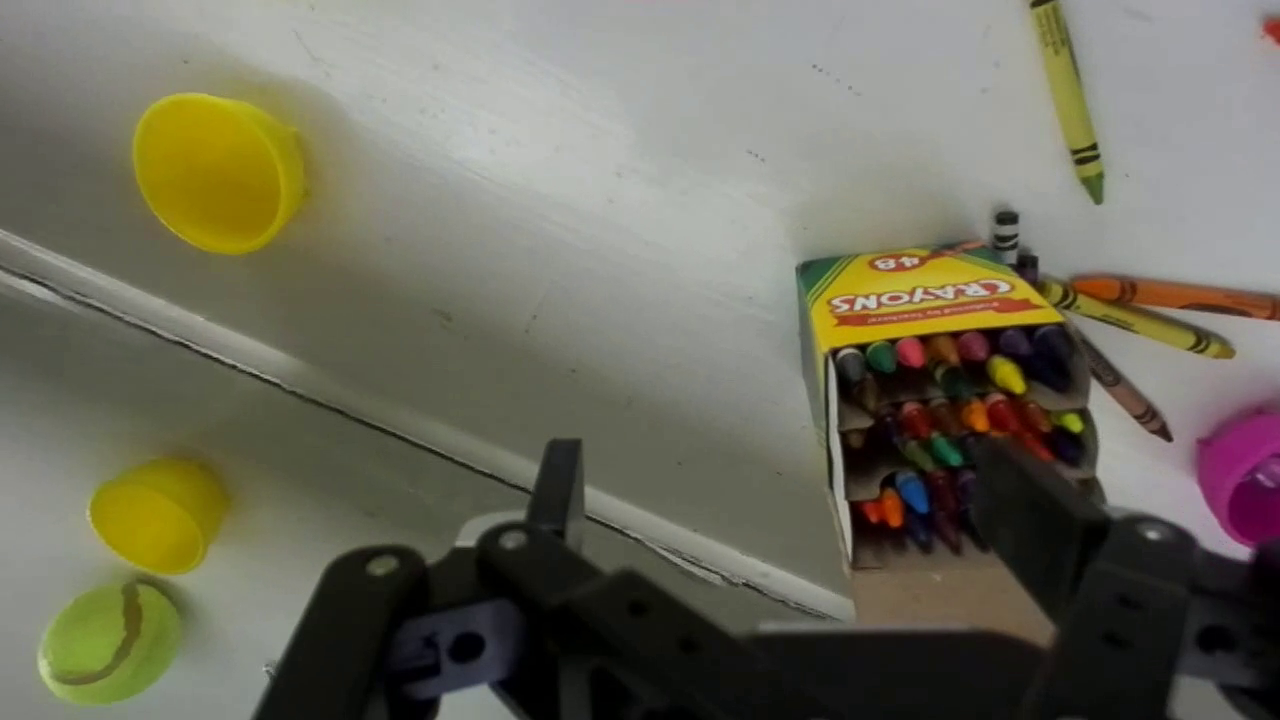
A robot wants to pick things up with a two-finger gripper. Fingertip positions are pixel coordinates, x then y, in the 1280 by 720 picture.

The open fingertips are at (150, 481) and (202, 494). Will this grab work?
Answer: No

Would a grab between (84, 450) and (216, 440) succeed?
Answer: No

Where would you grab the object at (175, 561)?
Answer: [[112, 449], [240, 549]]

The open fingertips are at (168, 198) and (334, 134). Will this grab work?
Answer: Yes

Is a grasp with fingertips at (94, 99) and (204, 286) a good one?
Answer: No

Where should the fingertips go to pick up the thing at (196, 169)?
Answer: [[191, 61], [297, 256]]

